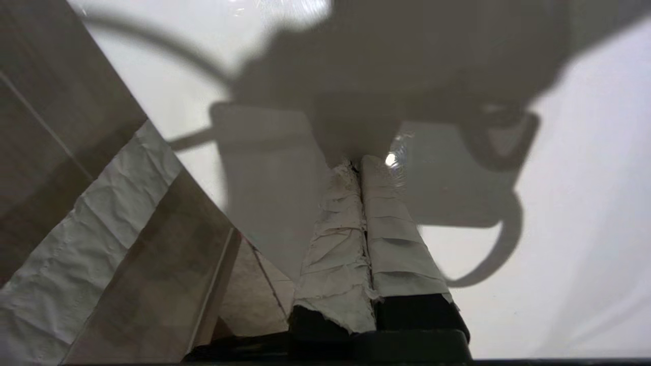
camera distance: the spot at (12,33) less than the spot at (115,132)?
yes
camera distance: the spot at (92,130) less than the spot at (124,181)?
no
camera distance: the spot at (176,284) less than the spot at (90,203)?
no
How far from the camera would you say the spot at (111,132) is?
about 534 mm
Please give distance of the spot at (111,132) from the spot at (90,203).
about 217 mm
